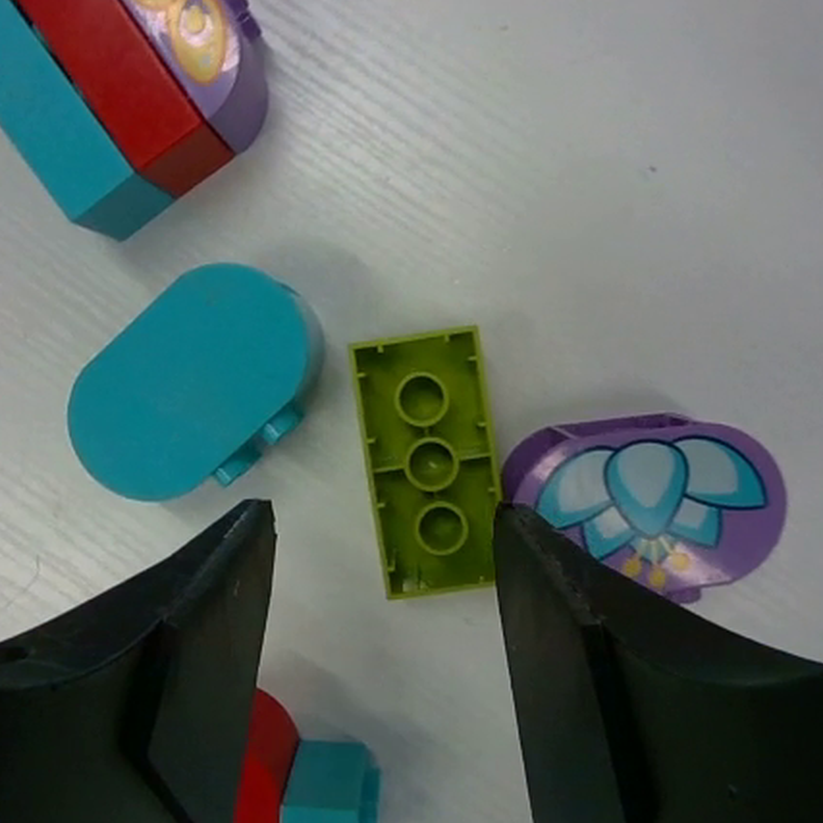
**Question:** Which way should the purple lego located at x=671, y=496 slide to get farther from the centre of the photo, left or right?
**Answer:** right

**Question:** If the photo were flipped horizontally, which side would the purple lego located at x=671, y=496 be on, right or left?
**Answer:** left

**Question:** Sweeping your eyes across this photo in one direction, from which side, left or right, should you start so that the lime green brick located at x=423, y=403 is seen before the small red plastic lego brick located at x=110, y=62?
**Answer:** right

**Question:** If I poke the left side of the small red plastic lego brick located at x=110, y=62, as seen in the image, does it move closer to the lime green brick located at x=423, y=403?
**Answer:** yes

